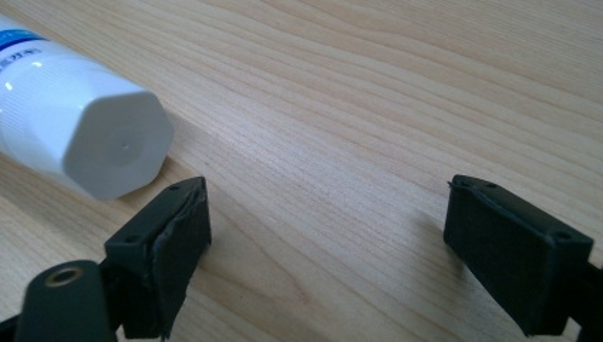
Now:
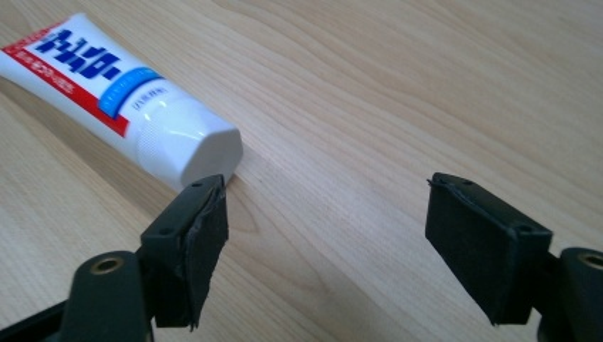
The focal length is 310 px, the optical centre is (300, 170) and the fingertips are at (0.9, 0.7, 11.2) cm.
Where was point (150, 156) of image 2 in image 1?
[19, 142]
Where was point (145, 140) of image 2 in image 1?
[9, 119]
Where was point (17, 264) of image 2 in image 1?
out of view
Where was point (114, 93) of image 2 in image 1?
out of view
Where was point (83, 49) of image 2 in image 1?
out of view
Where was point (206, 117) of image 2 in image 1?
[99, 79]
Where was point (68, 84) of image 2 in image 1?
out of view
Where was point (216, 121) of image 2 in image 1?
[116, 83]
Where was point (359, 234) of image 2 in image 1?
[344, 215]
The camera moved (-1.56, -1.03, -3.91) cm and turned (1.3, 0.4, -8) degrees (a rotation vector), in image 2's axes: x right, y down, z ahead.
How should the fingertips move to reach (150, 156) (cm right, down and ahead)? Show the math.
Same point in image 1: (19, 142)
Lens distortion: small
Without the rotation = (19, 142) rotated by (-1.3, -0.4, 8) degrees = (22, 110)
Disparity in x = 22 - 150 = -128 px
Pixels from centre = 22 - 300 = -278 px
Depth = (focal length · move right - pixels from centre · move ahead) / disparity = (310 · (-1.56) - (-278) · (-3.91)) / (-128) = (-483.6 - 1086.98) / (-128) = -1570.58 / (-128) = 12.3 cm
Right of the camera = (x - centre x) · depth / focal length = (150 - 300) · 12.3 / 310 = -6.0 cm
Down from the camera = (y - centre y) · depth / focal length = (156 - 170) · 12.3 / 310 = -0.6 cm
Offset = (right, down, depth) - fingertips = (-6.0, -0.6, 12.3) - (0.9, 0.7, 11.2) = (-6.9, -1.3, 1.1) cm
Would closing now pinch that exact spot? no
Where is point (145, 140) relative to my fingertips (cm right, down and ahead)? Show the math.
Same point in image 1: (9, 119)
Lens distortion: small
Without the rotation = (9, 119) rotated by (-1.3, -0.4, 8) degrees = (16, 86)
Disparity in x = 16 - 145 = -129 px
Pixels from centre = 16 - 300 = -284 px
Depth = (focal length · move right - pixels from centre · move ahead) / disparity = (310 · (-1.56) - (-284) · (-3.91)) / (-129) = (-483.6 - 1110.44) / (-129) = -1594.04 / (-129) = 12.4 cm
Right of the camera = (x - centre x) · depth / focal length = (145 - 300) · 12.4 / 310 = -6.2 cm
Down from the camera = (y - centre y) · depth / focal length = (140 - 170) · 12.4 / 310 = -1.2 cm
Offset = (right, down, depth) - fingertips = (-6.2, -1.2, 12.4) - (0.9, 0.7, 11.2) = (-7.1, -1.9, 1.2) cm
Would closing now pinch that exact spot? no
